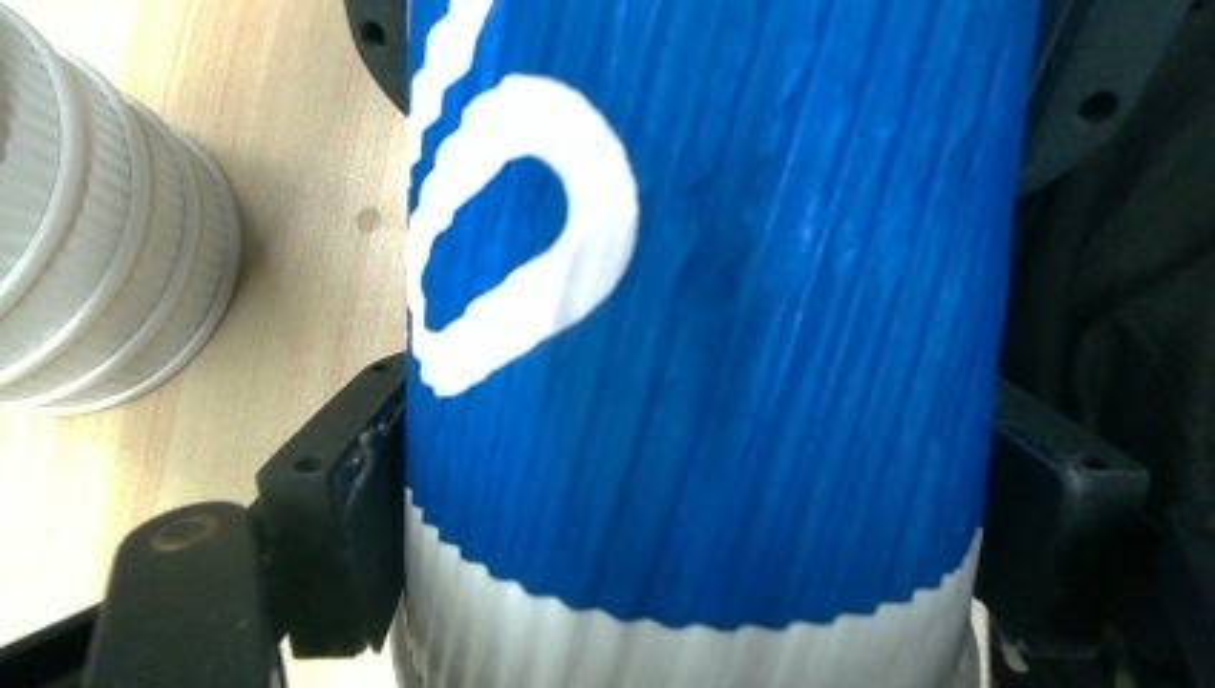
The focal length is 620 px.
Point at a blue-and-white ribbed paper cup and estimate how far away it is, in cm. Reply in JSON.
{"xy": [714, 176], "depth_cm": 4.6}
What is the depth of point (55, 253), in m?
0.109
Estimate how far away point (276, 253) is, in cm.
15.6
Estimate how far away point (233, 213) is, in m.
0.155
